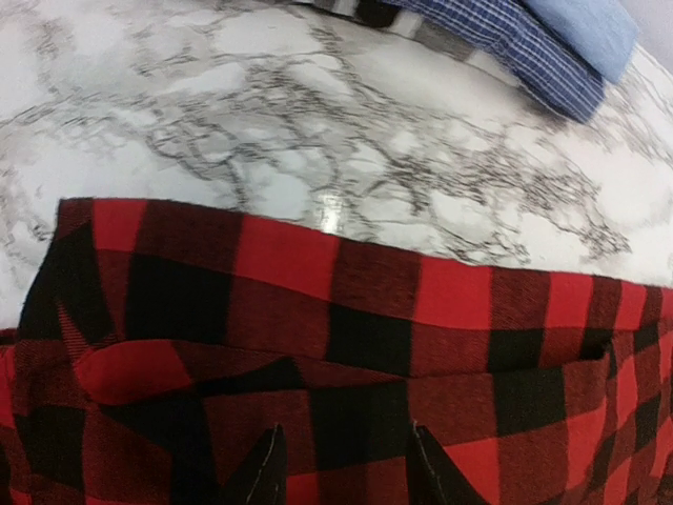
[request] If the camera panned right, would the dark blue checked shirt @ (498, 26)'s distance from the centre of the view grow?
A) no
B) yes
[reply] A)
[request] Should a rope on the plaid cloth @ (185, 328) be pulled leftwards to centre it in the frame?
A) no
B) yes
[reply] A)
